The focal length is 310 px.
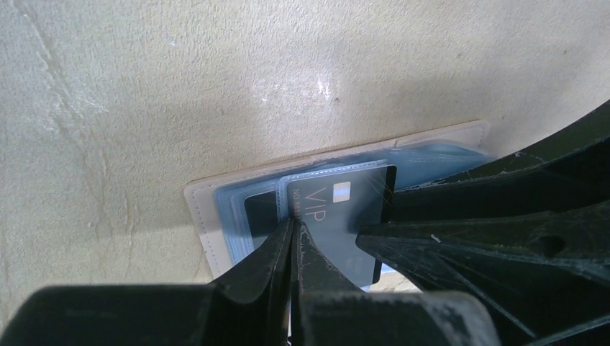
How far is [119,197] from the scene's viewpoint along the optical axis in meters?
0.126

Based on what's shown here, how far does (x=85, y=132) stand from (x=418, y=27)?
5.25 inches

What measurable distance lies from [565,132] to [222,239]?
15.8cm

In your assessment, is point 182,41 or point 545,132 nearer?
point 182,41

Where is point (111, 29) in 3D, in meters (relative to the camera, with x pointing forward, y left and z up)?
(0.094, 0.061, 0.045)

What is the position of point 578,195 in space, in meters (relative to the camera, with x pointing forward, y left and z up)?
(0.119, -0.104, -0.008)

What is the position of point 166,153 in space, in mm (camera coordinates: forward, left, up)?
(122, 57, 9)

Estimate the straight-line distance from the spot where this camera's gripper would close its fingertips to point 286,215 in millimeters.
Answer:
7

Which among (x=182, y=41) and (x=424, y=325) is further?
(x=182, y=41)

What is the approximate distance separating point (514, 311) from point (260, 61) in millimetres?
138

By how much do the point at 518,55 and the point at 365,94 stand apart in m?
0.083

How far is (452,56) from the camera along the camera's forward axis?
13.9 centimetres

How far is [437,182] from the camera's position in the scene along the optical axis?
0.150m

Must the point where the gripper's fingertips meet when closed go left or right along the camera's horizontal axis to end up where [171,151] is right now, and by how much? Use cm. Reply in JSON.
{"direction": "left", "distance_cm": 4.7}

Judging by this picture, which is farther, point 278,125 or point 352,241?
point 352,241

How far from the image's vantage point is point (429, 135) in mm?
161

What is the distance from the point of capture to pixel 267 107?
0.125 meters

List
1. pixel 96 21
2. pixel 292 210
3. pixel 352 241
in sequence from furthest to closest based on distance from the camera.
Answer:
pixel 352 241 > pixel 292 210 > pixel 96 21

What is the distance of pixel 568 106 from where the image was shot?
0.185 metres

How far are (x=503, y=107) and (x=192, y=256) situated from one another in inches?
7.24

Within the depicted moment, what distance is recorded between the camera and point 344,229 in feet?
0.538

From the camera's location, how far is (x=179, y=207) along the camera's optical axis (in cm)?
13.8

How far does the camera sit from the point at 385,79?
135mm

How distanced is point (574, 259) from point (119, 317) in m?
0.116

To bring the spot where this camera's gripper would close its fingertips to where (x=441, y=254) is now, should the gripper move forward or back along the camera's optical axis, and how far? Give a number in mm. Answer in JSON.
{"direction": "back", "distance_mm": 20}

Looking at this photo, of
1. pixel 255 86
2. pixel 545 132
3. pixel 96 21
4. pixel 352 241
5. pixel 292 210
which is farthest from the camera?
pixel 545 132

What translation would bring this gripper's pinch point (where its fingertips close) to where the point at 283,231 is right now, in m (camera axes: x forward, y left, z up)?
(-0.025, 0.003, 0.002)
